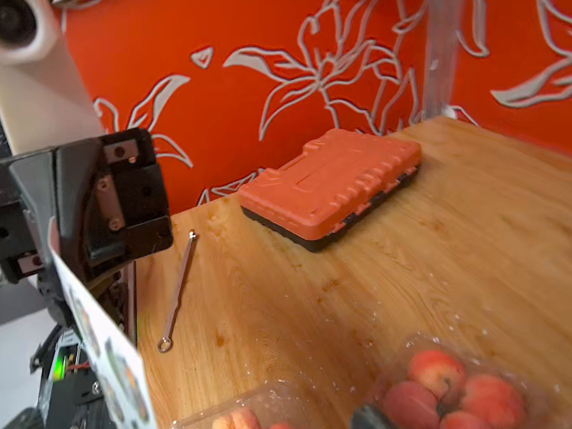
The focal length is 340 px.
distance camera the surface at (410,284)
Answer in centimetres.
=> 47.6
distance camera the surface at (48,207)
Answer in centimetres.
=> 11.0
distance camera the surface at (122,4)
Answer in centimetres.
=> 54.7
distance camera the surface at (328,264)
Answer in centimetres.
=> 52.3
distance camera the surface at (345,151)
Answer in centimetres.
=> 67.0
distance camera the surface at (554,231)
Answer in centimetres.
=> 52.5
